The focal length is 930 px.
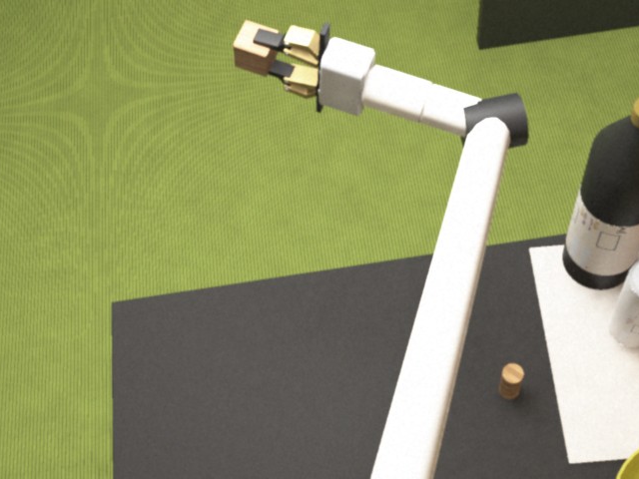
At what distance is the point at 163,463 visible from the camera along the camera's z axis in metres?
1.098

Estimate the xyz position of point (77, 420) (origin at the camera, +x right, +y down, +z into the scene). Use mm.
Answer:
(-527, 395, 2052)

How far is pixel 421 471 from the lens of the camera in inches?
25.44

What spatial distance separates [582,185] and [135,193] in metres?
1.508

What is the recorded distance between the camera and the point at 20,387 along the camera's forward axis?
6.902 feet

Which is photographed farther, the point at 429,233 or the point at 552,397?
the point at 429,233

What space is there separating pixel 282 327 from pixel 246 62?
0.351 m

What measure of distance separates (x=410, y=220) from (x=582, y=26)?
723 mm

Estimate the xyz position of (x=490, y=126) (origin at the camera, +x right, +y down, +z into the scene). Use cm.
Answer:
(17.0, -11.2, 92.1)

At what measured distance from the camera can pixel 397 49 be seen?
249.0cm

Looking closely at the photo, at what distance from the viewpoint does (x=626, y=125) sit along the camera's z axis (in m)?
0.930

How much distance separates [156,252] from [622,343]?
4.486 ft

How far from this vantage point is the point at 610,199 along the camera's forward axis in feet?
3.221

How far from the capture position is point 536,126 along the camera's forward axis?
232.6 cm

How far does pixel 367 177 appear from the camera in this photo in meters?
2.297
